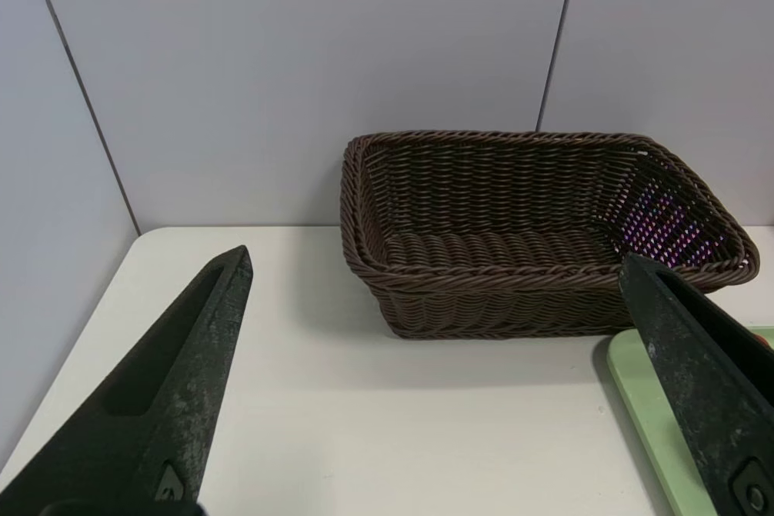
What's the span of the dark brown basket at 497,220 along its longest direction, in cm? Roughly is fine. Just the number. 29
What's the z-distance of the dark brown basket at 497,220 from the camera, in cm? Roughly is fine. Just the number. 50
